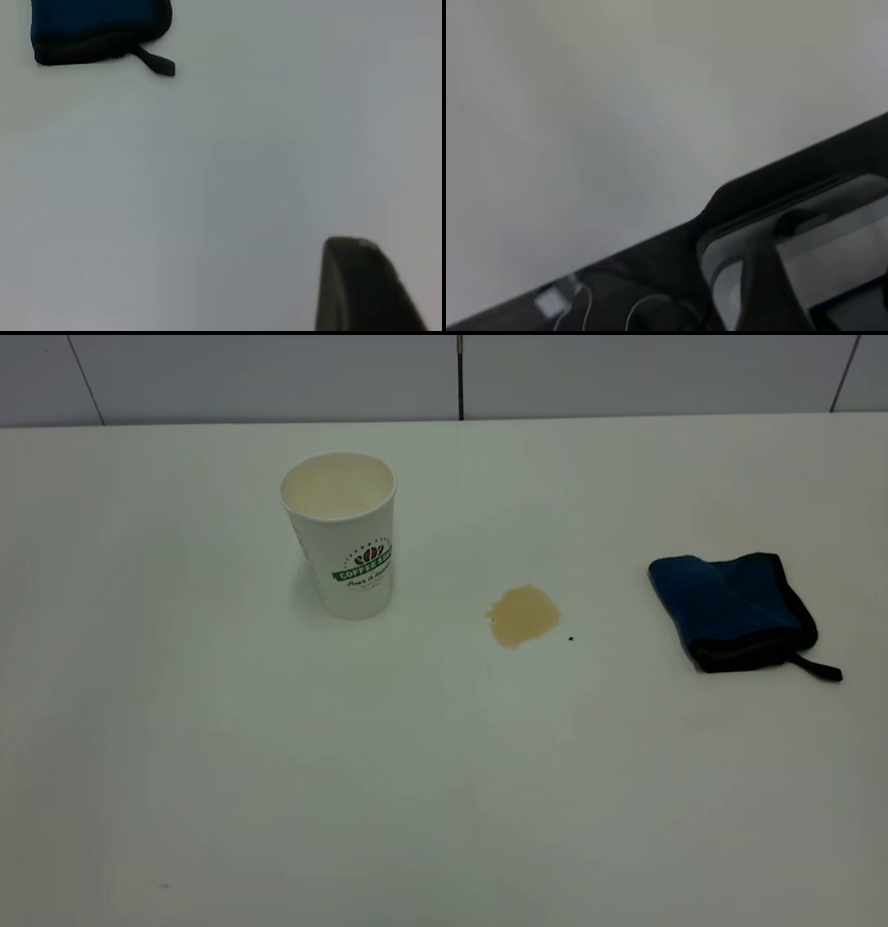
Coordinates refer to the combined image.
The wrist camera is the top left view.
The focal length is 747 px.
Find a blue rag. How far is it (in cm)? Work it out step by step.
Position in the image: (96, 0)
Endpoints: (31, 11), (170, 2)
Size in the image = √((170 − 31)² + (11 − 2)²) = 139 px
Real size ≈ 10.6 cm
Depth = focal length × real size / size in the image = 747 × 10.6 / 139 = 57.0 cm
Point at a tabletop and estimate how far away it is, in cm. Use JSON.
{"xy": [255, 178], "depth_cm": 49.8}
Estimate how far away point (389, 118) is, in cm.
51.7
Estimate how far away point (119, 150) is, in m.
0.516
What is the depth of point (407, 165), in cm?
49.6
